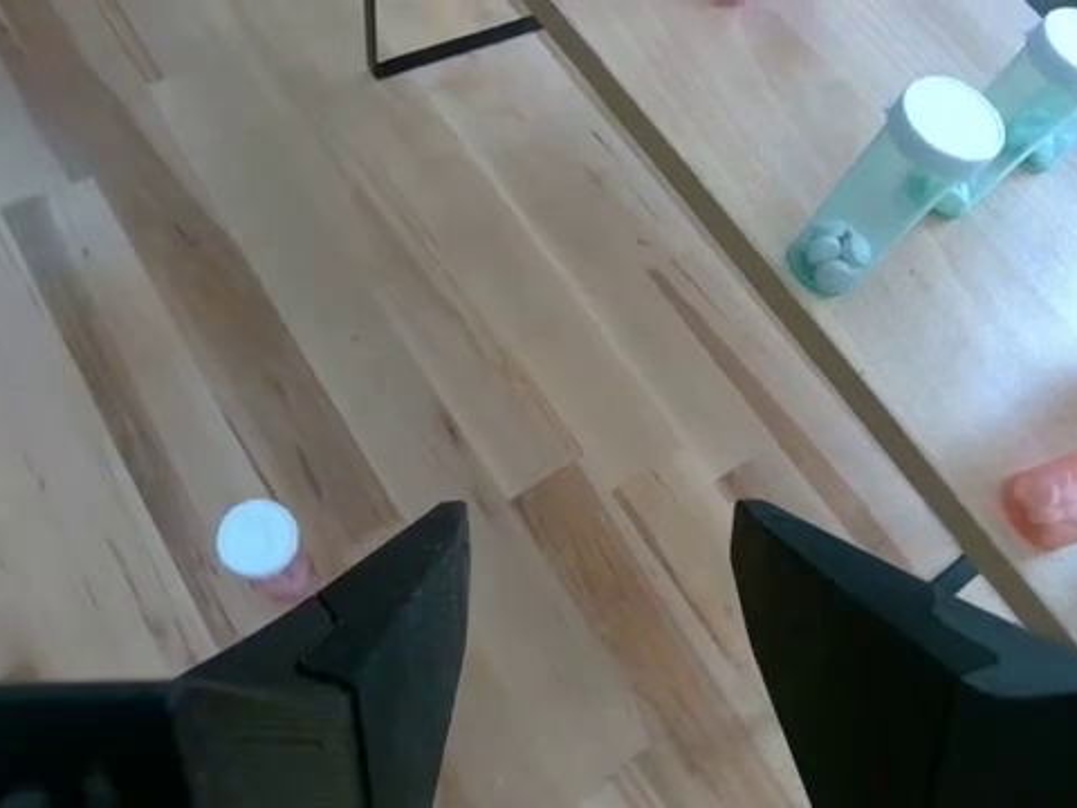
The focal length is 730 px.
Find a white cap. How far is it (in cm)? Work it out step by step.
Location: (945, 124)
Edge pixels: (907, 89), (981, 163)
Span in the image = sqrt((981 - 907)**2 + (163 - 89)**2) = 105 px
True span ~ 2.5 cm
Distance from the camera = focal length * true span / span in the image = 730 * 2.5 / 105 = 17.4 cm
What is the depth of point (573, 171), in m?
0.41
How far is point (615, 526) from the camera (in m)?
0.34
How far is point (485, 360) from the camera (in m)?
0.36
